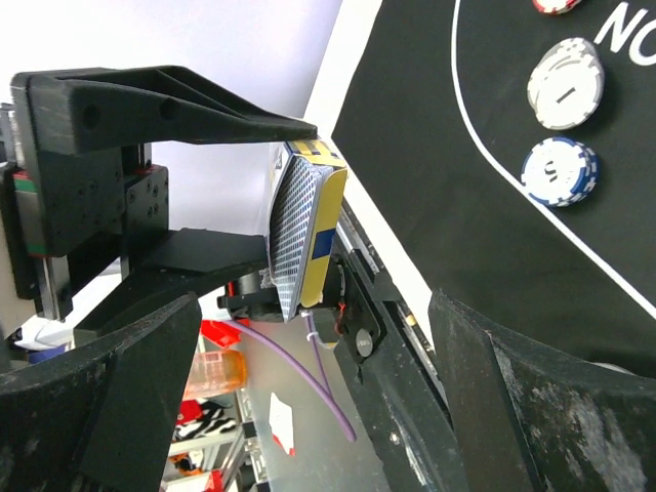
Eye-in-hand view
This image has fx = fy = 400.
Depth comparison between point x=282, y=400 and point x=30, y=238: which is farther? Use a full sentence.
Of point x=282, y=400 and point x=30, y=238, the one sitting further away is point x=282, y=400.

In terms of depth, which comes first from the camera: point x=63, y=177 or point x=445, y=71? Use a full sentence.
Looking at point x=63, y=177 and point x=445, y=71, what sits nearer the lens is point x=63, y=177.

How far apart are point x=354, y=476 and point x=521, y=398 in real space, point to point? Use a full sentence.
From point x=354, y=476 to point x=521, y=398 it is 469 millimetres.

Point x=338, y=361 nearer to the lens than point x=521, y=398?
no

